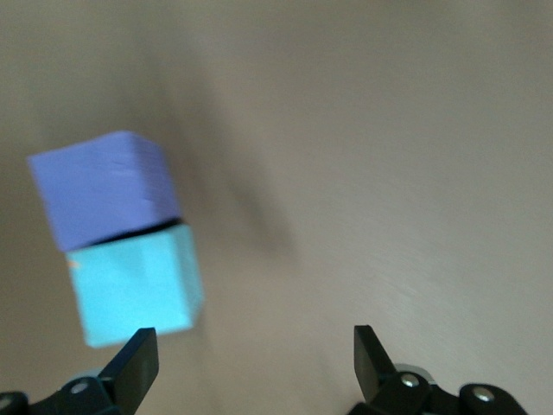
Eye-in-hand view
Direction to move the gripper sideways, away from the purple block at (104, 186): right.
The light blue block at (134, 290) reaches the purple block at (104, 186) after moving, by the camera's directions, 1.4 centimetres to the left, 6.2 centimetres up and 0.7 centimetres back.
